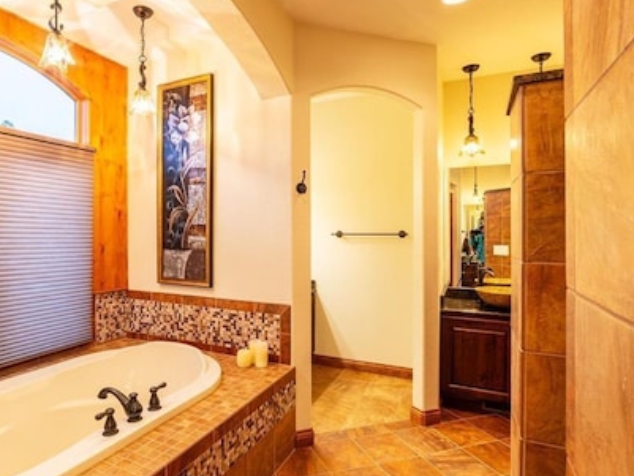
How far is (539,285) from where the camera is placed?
4.07 ft

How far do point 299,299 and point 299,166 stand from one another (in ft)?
2.89

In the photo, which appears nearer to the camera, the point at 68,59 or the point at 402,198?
the point at 68,59

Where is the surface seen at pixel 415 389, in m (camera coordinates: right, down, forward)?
(0.71, 1.16, 3.07)

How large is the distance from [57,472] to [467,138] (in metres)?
3.65

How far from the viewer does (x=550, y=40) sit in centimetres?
305

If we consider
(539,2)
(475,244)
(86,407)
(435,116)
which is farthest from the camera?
(475,244)

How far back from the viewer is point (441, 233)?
11.7 ft

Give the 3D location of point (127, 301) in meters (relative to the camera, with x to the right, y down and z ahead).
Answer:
(-1.58, 0.52, 2.99)

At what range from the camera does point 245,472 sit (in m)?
1.92

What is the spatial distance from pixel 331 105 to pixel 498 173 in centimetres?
170

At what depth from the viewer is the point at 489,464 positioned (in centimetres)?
252

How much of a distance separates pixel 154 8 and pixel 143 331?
2298 millimetres

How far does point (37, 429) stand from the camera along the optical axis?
6.18 feet

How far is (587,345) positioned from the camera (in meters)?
0.73

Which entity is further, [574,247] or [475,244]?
[475,244]

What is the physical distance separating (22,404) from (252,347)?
1333 millimetres

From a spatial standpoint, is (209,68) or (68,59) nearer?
(68,59)

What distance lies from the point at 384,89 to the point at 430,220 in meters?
0.99

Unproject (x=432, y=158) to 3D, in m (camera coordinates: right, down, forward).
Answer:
(0.79, -0.56, 2.98)

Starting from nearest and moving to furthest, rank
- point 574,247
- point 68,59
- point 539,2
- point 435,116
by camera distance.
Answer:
1. point 574,247
2. point 68,59
3. point 539,2
4. point 435,116

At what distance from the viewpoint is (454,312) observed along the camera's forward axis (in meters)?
3.21

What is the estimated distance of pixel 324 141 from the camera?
4.19m
